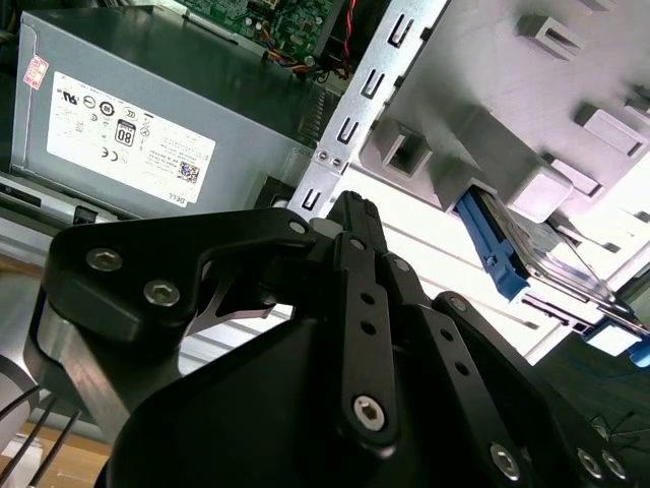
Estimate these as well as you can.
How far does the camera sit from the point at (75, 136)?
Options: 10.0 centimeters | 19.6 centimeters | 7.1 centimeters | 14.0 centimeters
19.6 centimeters
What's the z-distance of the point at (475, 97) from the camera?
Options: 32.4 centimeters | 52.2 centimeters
32.4 centimeters
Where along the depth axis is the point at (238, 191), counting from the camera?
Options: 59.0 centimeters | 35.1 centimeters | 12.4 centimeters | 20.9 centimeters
20.9 centimeters
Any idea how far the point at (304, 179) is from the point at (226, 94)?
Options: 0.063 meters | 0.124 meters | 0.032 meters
0.063 meters
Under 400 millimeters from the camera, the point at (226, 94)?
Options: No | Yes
Yes
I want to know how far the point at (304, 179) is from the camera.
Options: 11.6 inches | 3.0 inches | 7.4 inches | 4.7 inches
7.4 inches
